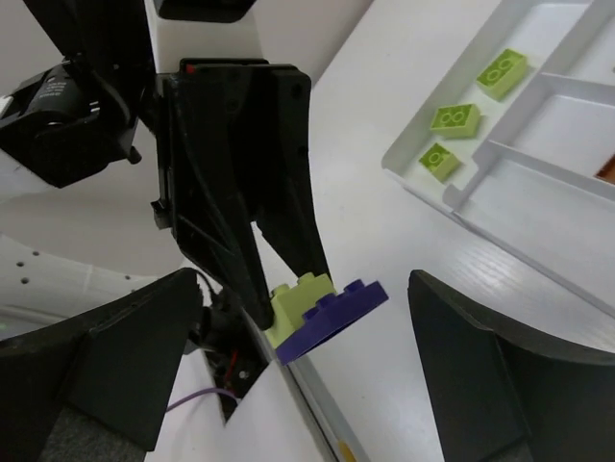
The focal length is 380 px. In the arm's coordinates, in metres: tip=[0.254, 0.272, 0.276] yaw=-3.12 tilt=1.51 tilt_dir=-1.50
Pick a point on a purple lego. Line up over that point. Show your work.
Purple lego: at (333, 313)
Going straight down, the gripper lands at: (329, 290)
Error right in the image ~ 0.004 m
Error up in the image ~ -0.012 m
Image right, in the arm's axes = (cos(yaw), sin(yaw)) = (cos(-3.12), sin(-3.12)) = (-1.000, -0.022)
Image up, in the arm's axes = (-sin(yaw), cos(yaw)) = (0.022, -1.000)
Move = error right * image right + error up * image up = 0.004 * (-1.000, -0.022) + (-0.012) * (0.022, -1.000) = (-0.004, 0.012) m
Target = tip + move = (0.254, 0.272) + (-0.004, 0.012) = (0.250, 0.284) m
Length of the move = sqrt((-0.004)**2 + 0.012**2) = 0.013 m
Already lined up (within 0.02 m)? 0.013 < 0.02, so yes
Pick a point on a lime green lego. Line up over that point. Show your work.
Lime green lego: at (504, 72)
Going straight down, the gripper lands at: (329, 290)
Error right in the image ~ 0.085 m
Error up in the image ~ 0.312 m
Image right, in the arm's axes = (cos(yaw), sin(yaw)) = (cos(-3.12), sin(-3.12)) = (-1.000, -0.022)
Image up, in the arm's axes = (-sin(yaw), cos(yaw)) = (0.022, -1.000)
Move = error right * image right + error up * image up = 0.085 * (-1.000, -0.022) + 0.312 * (0.022, -1.000) = (-0.078, -0.314) m
Target = tip + move = (0.254, 0.272) + (-0.078, -0.314) = (0.176, -0.042) m
Length of the move = sqrt((-0.078)**2 + (-0.314)**2) = 0.324 m
Already lined up (within 0.02 m)? 0.324 >= 0.02, so no
